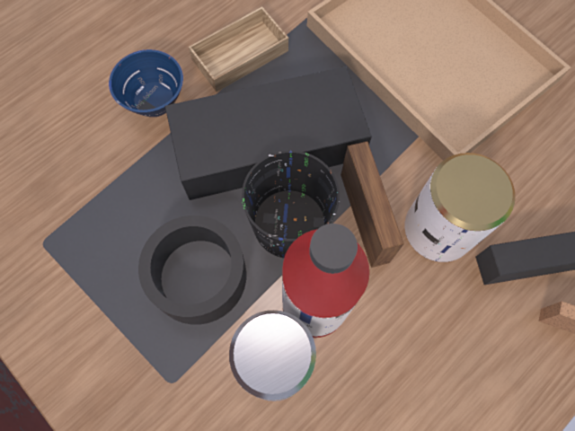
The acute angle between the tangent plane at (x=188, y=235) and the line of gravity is 0°.
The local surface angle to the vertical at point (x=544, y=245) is 90°.
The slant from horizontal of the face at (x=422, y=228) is 90°.
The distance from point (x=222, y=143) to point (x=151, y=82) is 0.15m.
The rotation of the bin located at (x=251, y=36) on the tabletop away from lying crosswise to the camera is 35°.
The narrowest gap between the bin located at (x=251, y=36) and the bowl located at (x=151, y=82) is 0.03m.
